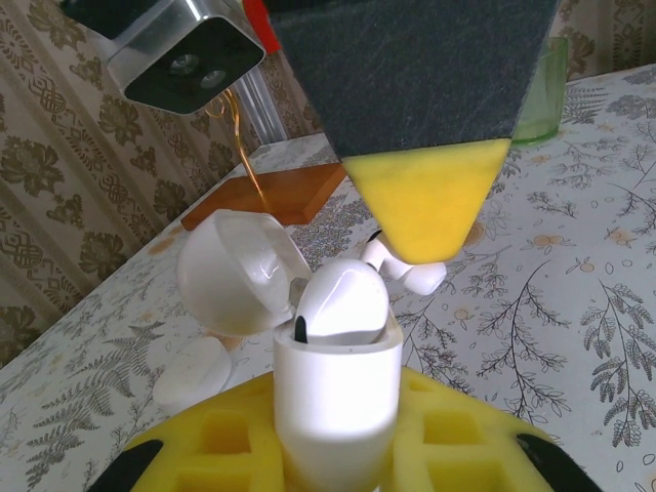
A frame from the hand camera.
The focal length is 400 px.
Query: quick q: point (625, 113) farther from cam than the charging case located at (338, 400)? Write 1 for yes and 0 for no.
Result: 1
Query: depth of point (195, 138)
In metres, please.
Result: Around 0.692 metres.
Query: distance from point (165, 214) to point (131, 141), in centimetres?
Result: Around 11.8 centimetres.
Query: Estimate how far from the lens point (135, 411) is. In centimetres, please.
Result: Around 30.1 centimetres.
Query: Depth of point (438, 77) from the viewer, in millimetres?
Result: Around 78 millimetres.
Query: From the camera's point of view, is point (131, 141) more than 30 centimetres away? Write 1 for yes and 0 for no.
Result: 1
